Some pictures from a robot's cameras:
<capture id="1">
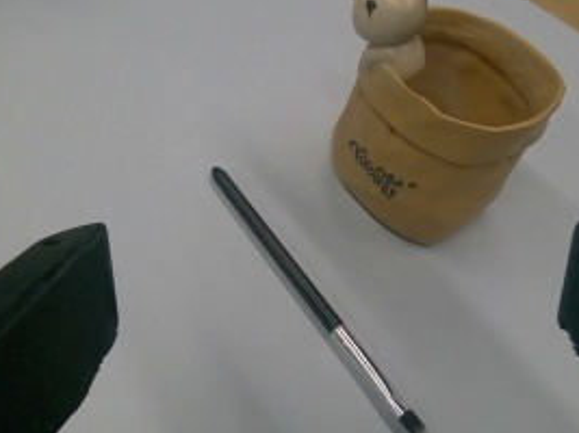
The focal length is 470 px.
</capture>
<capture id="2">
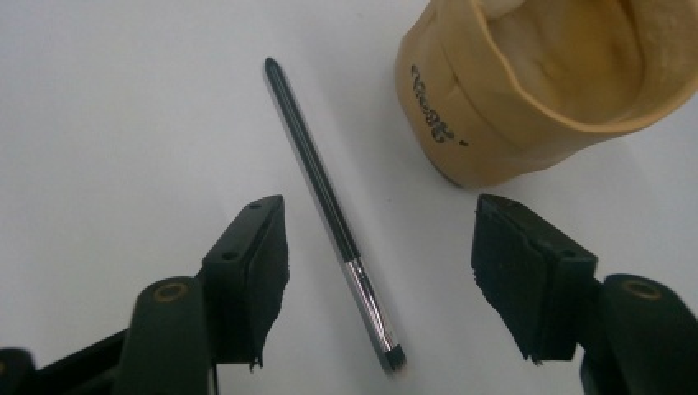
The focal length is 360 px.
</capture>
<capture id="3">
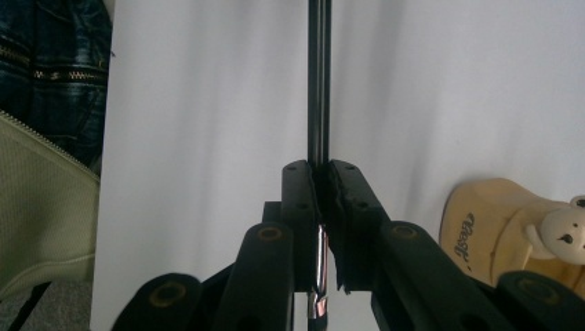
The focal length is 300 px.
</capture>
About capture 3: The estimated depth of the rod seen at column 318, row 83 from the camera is 8.5 cm.
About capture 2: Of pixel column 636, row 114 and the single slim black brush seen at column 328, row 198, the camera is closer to pixel column 636, row 114.
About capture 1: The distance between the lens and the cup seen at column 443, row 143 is 17.1 cm.
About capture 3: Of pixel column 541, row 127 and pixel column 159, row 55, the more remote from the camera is pixel column 541, row 127.
